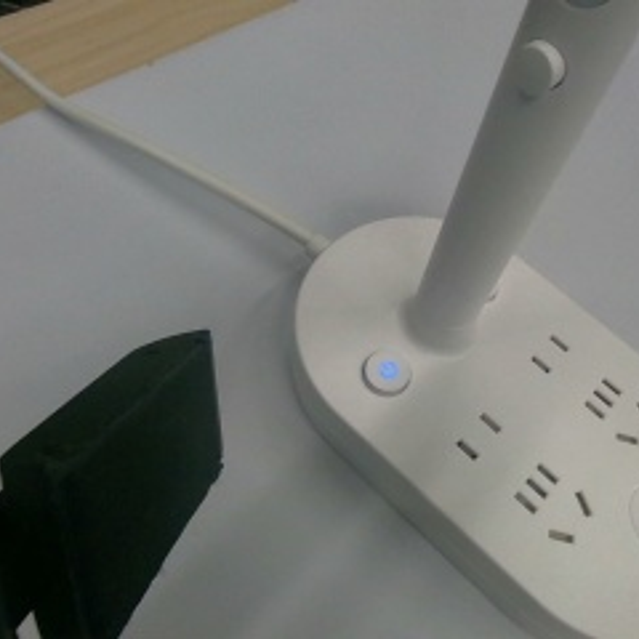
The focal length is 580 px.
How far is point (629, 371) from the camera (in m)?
0.213
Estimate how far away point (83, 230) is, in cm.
23.1
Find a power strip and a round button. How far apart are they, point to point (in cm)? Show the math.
Power strip: at (525, 440), depth ~ 19.0 cm
Round button: at (384, 366), depth ~ 19.0 cm
Gap in the image plane ~ 5.2 cm
Depth gap = 19.0 - 19.0 = 0.0 cm
Total distance = sqrt(gap in the image plane**2 + depth gap**2) = sqrt(5.2**2 + 0.0**2) = 5.2 cm
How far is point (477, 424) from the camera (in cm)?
18.9
